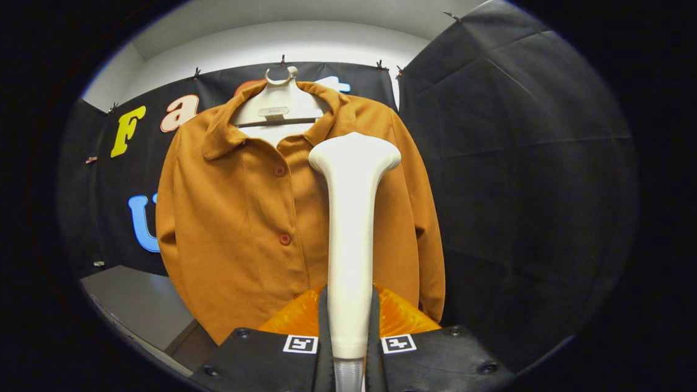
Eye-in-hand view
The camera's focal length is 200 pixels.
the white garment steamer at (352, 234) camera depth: 5 inches.
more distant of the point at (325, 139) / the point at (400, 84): The point at (400, 84).
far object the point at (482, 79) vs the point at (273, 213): The point at (482, 79).
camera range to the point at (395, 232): 11 inches.
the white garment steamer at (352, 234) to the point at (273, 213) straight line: 6 inches.
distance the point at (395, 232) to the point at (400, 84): 45 inches.
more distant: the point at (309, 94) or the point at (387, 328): The point at (309, 94).
